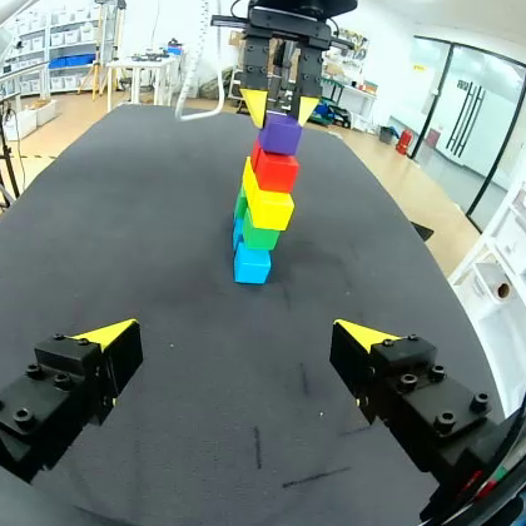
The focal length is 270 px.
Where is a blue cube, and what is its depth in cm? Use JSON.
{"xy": [253, 264], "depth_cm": 25.2}
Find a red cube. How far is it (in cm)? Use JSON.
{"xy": [276, 170], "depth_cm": 22.8}
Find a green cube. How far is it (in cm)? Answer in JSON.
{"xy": [258, 239], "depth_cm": 25.4}
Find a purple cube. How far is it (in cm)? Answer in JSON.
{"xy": [281, 134], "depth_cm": 22.2}
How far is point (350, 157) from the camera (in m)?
0.643
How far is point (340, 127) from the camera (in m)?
4.029
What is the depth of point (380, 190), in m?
0.522
